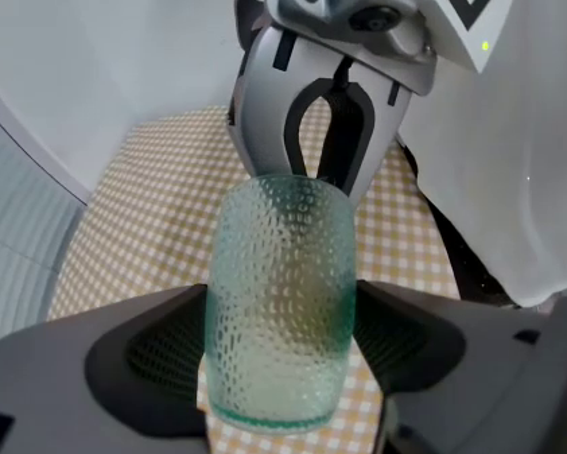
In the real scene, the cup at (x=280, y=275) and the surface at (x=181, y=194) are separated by 0.276 m, point to point.
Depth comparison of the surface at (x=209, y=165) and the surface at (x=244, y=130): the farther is the surface at (x=209, y=165).
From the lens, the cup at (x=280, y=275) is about 0.073 m away.
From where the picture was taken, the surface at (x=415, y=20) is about 0.049 m away.
